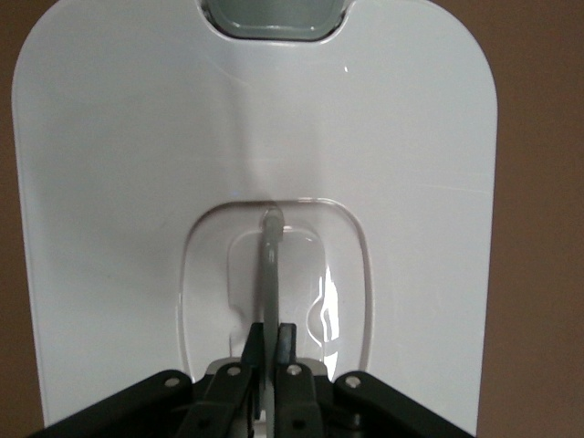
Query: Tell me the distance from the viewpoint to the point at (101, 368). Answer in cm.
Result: That's 18 cm.
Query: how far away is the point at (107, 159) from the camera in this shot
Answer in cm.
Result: I'd say 16 cm.
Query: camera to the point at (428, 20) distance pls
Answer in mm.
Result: It's 166 mm away.
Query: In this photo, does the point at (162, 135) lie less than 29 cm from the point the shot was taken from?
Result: yes
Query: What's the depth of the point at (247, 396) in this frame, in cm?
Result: Close to 11 cm.
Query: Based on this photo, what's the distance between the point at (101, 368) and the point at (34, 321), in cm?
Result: That's roughly 4 cm.
